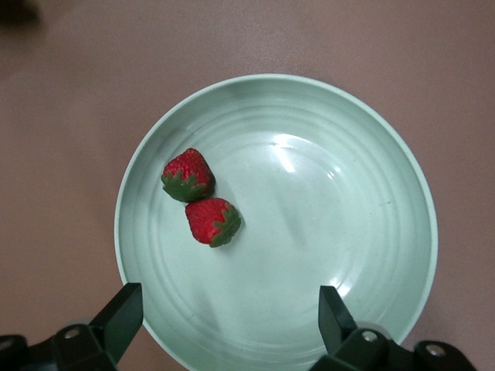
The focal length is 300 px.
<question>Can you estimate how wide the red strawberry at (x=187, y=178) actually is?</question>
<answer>3.2 cm</answer>
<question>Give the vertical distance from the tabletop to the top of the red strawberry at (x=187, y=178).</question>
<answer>3.2 cm</answer>
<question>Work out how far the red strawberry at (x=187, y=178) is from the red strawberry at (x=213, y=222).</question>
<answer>3.2 cm</answer>
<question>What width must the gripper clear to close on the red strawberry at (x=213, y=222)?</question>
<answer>3.2 cm</answer>
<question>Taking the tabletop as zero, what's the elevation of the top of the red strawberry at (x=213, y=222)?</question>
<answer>3.3 cm</answer>
